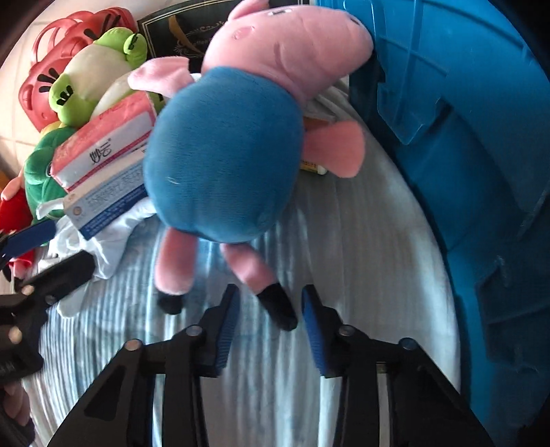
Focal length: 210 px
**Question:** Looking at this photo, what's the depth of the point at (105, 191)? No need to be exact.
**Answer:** Estimated at 0.12 m.

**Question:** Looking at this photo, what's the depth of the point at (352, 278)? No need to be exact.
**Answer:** Estimated at 0.12 m.

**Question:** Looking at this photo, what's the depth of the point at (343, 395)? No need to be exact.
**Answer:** Estimated at 0.05 m.

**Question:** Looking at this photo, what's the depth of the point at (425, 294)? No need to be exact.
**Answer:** Estimated at 0.10 m.

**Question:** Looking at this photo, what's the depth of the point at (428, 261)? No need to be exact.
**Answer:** Estimated at 0.11 m.

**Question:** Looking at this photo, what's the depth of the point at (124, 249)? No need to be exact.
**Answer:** Estimated at 0.14 m.

